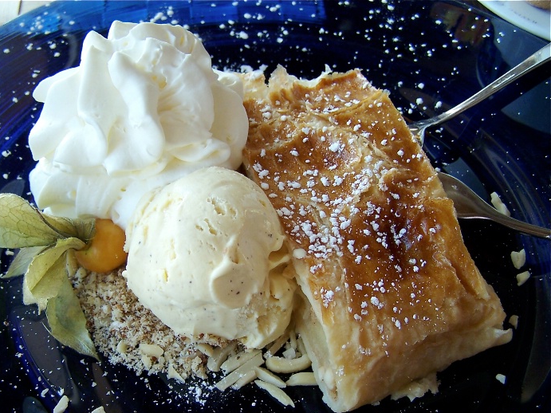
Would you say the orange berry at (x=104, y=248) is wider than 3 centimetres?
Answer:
No.
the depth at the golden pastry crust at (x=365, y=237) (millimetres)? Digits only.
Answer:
237
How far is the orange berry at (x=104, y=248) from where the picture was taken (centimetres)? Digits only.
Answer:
25.5
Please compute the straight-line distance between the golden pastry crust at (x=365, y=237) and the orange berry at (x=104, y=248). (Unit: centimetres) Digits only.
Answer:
8.3
